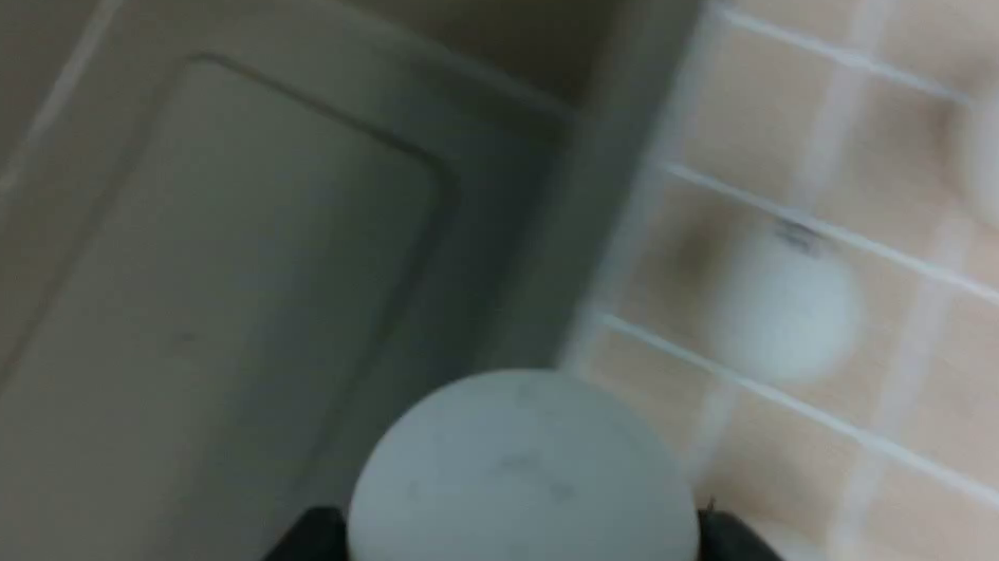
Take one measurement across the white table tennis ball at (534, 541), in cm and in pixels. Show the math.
Actual size ≈ 3.7 cm
Edge pixels: (349, 541), (698, 541)
Size in pixels = 698 − 349 = 349 px
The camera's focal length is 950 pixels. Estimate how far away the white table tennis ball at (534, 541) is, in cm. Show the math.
Depth = focal length × actual size / size in pixels = 950 × 3.7 / 349 = 10.1 cm
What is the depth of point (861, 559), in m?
0.24
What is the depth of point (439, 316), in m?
0.27
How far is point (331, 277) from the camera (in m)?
0.27
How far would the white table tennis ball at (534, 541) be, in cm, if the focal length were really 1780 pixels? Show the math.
Depth = focal length × actual size / size in pixels = 1780 × 3.7 / 349 = 18.9 cm
